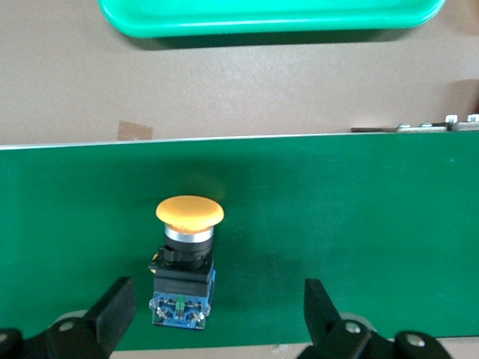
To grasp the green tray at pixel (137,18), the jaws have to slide left.
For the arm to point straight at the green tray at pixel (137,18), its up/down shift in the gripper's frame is 17 cm up.
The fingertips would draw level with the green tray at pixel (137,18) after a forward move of 7 cm.
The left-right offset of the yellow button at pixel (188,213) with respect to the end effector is 2 cm to the left.
